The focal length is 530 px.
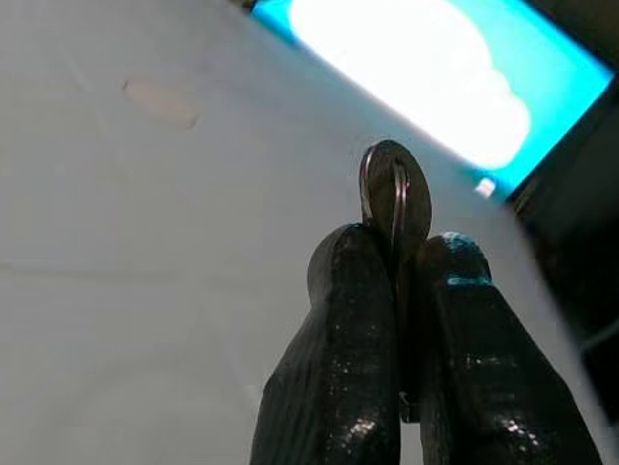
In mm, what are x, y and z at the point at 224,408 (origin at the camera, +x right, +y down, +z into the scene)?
(-32, 65, 199)

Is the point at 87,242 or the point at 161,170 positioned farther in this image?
the point at 161,170

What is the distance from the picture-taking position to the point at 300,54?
0.714 m

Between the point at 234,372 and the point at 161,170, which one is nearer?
the point at 234,372

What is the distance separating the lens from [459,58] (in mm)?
843

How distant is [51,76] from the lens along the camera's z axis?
305mm

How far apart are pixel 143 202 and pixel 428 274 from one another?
0.700 feet

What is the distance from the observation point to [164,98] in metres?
0.366

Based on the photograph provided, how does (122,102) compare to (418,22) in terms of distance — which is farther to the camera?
(418,22)

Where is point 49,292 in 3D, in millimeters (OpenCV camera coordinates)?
(-92, 21, 195)

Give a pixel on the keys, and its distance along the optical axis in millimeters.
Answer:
[391,193], 93 millimeters

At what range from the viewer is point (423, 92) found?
876 mm

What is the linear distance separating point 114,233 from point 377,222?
0.176m

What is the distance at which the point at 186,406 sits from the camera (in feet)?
0.625

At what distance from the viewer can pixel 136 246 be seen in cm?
24.0

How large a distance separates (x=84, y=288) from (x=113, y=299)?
1.1 cm

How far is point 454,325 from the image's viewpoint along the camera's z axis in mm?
67

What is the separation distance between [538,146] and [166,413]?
2.701ft
